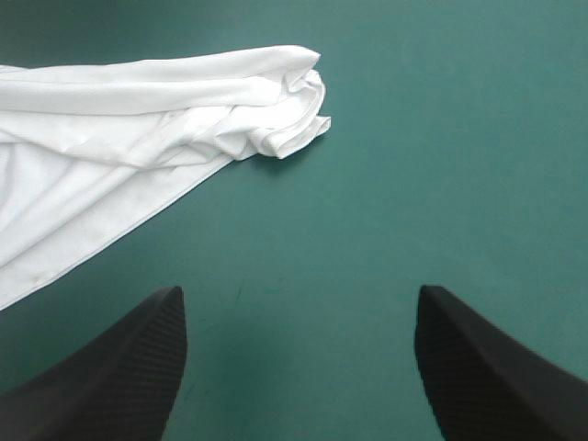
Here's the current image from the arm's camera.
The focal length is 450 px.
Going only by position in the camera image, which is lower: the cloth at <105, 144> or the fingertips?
The fingertips
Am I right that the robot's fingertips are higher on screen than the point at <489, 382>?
Yes
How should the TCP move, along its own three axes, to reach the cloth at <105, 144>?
Left 17.1 cm, down 2.6 cm and forward 29.8 cm
